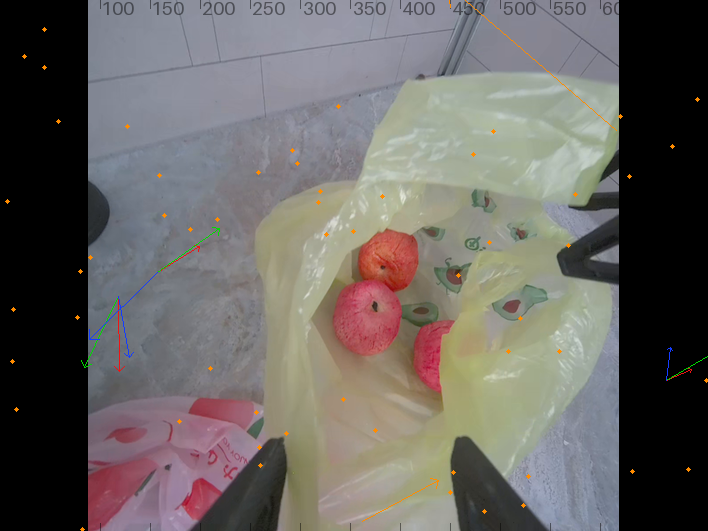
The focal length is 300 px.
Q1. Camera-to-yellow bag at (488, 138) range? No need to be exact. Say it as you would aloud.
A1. five inches

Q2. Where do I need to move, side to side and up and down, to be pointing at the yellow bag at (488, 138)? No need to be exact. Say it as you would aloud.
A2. two inches right, then three inches up

